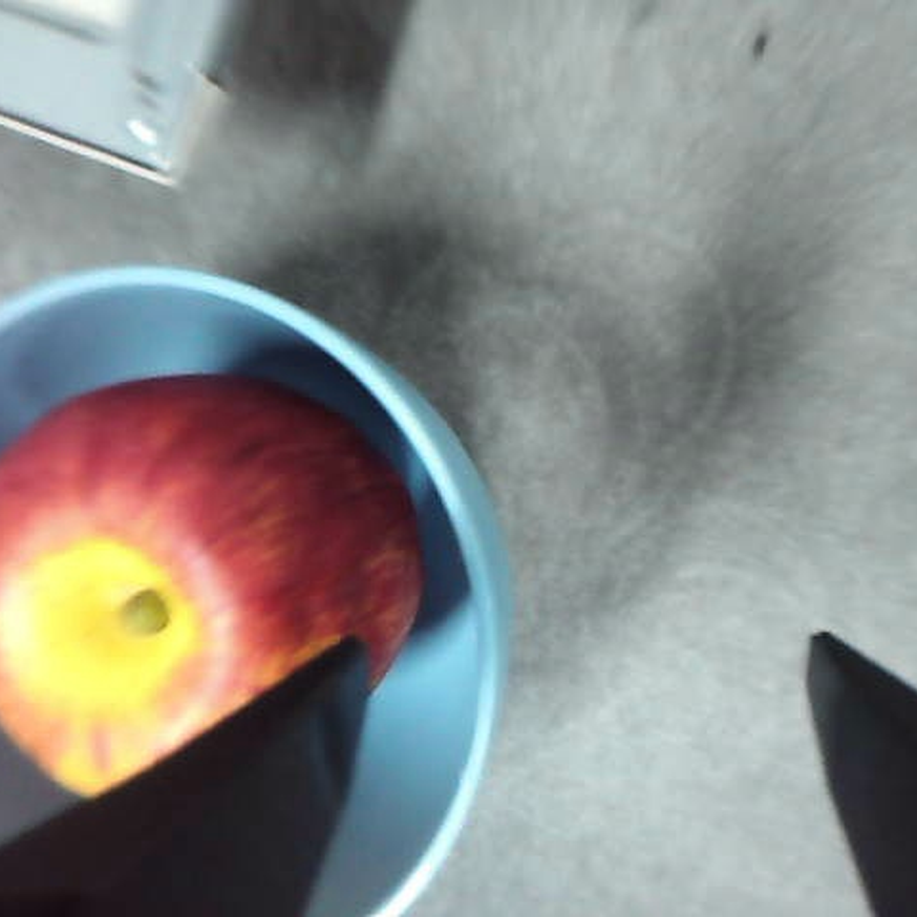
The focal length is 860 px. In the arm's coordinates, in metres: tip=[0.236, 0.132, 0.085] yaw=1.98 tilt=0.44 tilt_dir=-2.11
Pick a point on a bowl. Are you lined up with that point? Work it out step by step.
Bowl: pixel (96, 329)
Where the gripper would land: (661, 593)
Error right in the picture: about -0.095 m
Error up in the picture: about 0.051 m
Picture right, in the arm's axes = (cos(yaw), sin(yaw)) = (cos(1.98), sin(1.98)) = (-0.398, 0.917)
Picture up, in the arm's axes = (-sin(yaw), cos(yaw)) = (-0.917, -0.398)
Move = error right * picture right + error up * picture up = -0.095 * (-0.398, 0.917) + 0.051 * (-0.917, -0.398) = (-0.009, -0.107) m
Goal = tip + move = (0.236, 0.132) + (-0.009, -0.107) = (0.227, 0.025) m
Length of the move = sqrt((-0.009)^2 + (-0.107)^2) = 0.107 m
Lined up (within 0.02 m)? 0.107 >= 0.02, so no
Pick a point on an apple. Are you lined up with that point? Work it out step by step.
Apple: pixel (180, 535)
Where the gripper would land: (661, 593)
Error right in the picture: about -0.059 m
Error up in the picture: about 0.017 m
Picture right, in the arm's axes = (cos(yaw), sin(yaw)) = (cos(1.98), sin(1.98)) = (-0.398, 0.917)
Picture up, in the arm's axes = (-sin(yaw), cos(yaw)) = (-0.917, -0.398)
Move = error right * picture right + error up * picture up = -0.059 * (-0.398, 0.917) + 0.017 * (-0.917, -0.398) = (0.008, -0.061) m
Goal = tip + move = (0.236, 0.132) + (0.008, -0.061) = (0.244, 0.071) m
Length of the move = sqrt(0.008^2 + (-0.061)^2) = 0.062 m
Lined up (within 0.02 m)? 0.062 >= 0.02, so no
